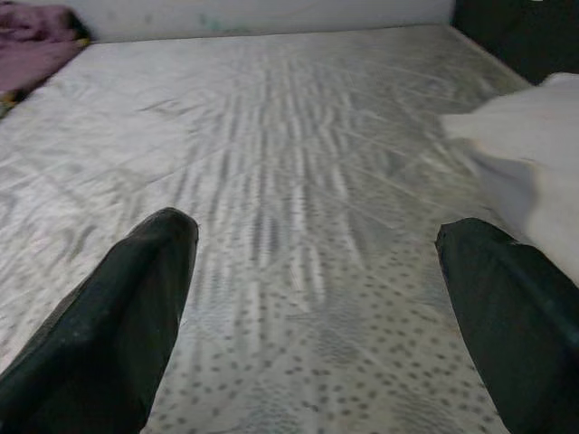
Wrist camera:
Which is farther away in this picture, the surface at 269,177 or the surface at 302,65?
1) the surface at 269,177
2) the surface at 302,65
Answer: 2) the surface at 302,65
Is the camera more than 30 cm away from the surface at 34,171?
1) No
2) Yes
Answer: 2) Yes
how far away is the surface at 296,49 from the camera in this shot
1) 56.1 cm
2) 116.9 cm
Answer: 2) 116.9 cm
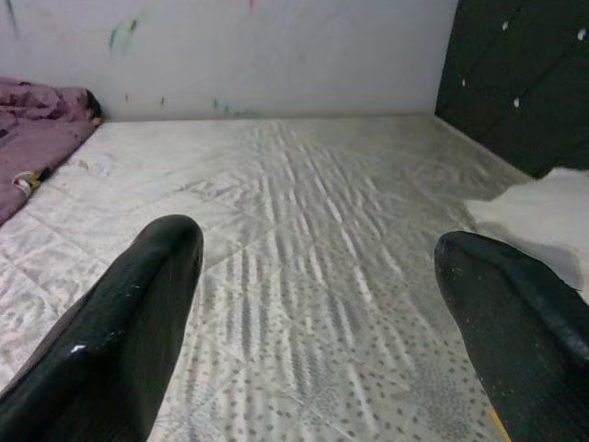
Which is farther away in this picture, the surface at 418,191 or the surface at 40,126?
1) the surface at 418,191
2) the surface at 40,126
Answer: 2) the surface at 40,126
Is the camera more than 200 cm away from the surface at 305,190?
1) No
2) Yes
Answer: 1) No
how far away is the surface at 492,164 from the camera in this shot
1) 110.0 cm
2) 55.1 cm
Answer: 1) 110.0 cm
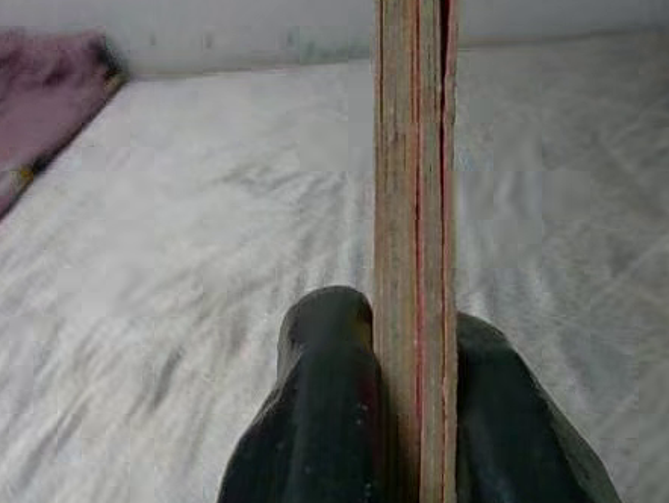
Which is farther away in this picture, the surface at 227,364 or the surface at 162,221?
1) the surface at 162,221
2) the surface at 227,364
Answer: 1) the surface at 162,221
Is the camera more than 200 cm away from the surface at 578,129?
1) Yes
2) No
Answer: 2) No
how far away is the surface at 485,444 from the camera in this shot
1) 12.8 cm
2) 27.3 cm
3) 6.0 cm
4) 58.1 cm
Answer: 3) 6.0 cm
